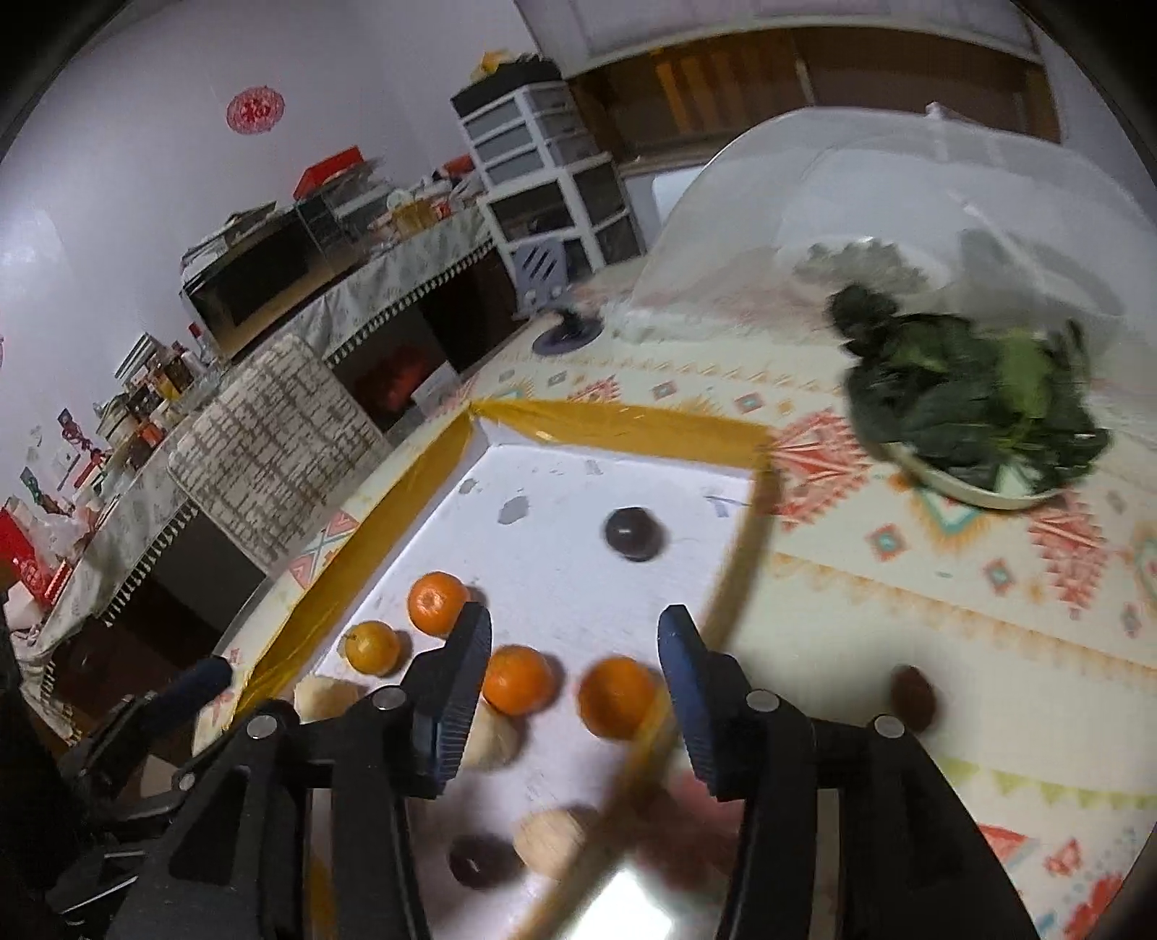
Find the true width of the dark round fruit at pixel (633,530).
1.3 inches

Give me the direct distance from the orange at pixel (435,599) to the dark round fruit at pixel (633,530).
4.3 inches

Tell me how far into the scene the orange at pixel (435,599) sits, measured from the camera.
8.9 inches

